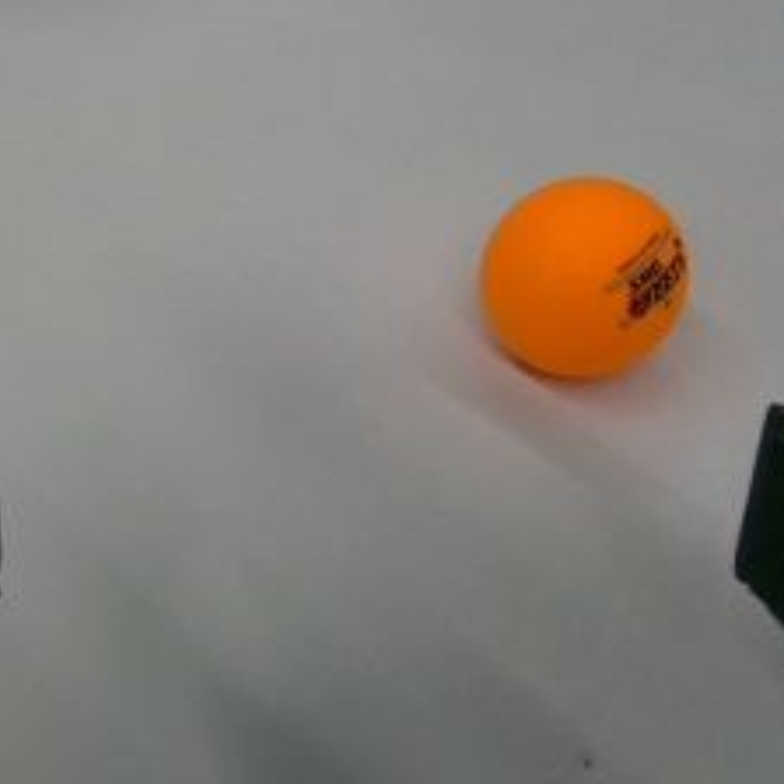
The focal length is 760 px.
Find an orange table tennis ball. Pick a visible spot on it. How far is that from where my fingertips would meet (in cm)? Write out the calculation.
Where the fingertips would meet: at (348, 422), depth ≈ 11.2 cm
Orange table tennis ball: at (586, 253), depth ≈ 13.8 cm
Ahead = object depth - fingertip depth = 13.8 - 11.2 = 2.6 cm
Right of the fingertips ≈ 4.5 cm
Down from the fingertips ≈ -2.9 cm
Total distance = sqrt(ahead^2 + right^2 + down^2) = sqrt(2.6^2 + 4.5^2 + (-2.9)^2) = 6.0 cm
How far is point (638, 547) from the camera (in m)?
0.14
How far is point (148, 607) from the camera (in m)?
0.14
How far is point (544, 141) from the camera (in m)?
0.21
